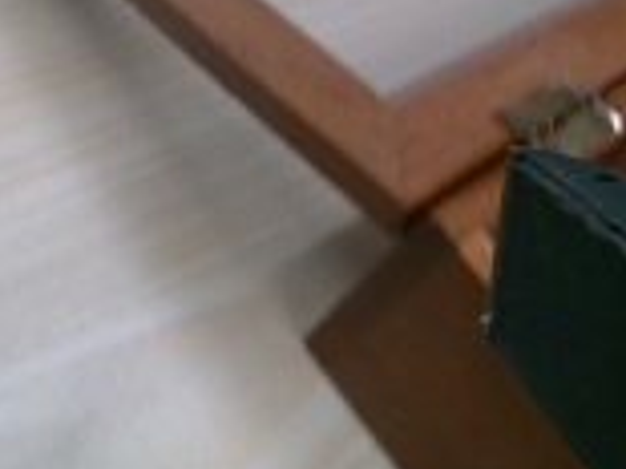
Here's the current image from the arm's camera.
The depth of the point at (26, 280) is 16.5 centimeters.
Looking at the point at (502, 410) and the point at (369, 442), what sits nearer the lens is the point at (502, 410).
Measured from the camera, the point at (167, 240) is 18.3 centimeters away.
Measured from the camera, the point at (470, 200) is 15.4 centimeters away.
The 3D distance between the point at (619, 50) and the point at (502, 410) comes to 8.3 centimeters.
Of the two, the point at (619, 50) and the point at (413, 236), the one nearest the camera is the point at (413, 236).
